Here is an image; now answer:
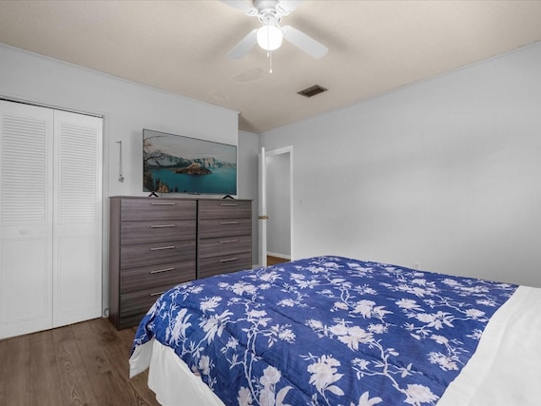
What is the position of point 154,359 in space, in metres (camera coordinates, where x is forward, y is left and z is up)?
(1.53, 0.62, -0.85)

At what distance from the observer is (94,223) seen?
291 cm

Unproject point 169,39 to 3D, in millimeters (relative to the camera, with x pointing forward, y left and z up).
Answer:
(2320, 822, 1342)

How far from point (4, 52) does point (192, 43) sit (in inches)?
64.1

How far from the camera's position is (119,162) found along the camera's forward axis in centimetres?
308

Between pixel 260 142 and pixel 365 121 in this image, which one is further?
pixel 260 142

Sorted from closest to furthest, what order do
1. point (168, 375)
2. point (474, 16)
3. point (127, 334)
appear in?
1. point (168, 375)
2. point (474, 16)
3. point (127, 334)

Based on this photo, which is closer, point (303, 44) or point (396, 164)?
point (303, 44)

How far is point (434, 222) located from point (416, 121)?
1.14 m

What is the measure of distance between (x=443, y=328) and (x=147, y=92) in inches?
138

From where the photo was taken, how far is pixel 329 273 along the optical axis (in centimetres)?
183

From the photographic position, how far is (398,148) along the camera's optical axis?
3.20m

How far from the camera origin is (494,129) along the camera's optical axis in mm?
2484

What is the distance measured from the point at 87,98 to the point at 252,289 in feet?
8.83

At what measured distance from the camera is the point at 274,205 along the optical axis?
6.30 m

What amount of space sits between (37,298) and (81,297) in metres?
0.33

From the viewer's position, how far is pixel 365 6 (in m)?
1.87

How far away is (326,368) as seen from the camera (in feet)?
2.56

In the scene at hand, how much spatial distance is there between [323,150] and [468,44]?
81.2 inches

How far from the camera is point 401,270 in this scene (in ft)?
6.22

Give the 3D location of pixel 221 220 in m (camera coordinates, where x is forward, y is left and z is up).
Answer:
(3.36, 0.58, -0.21)

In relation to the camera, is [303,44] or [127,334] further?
[127,334]

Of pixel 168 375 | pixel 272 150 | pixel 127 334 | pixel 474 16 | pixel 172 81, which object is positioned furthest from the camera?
pixel 272 150
